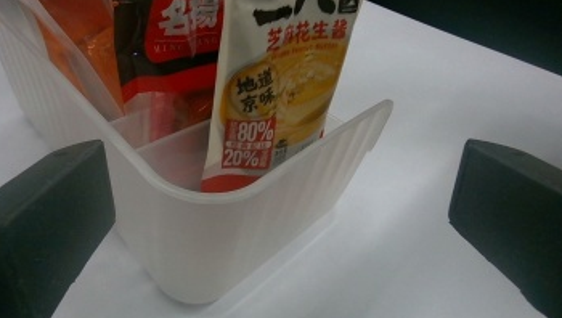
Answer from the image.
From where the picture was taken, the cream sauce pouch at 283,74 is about 15 centimeters away.
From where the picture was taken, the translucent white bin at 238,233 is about 13 centimeters away.
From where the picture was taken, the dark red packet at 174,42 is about 15 centimeters away.
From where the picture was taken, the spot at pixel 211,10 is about 15 centimeters away.
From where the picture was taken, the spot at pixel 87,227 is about 8 centimeters away.
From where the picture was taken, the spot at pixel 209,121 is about 18 centimeters away.
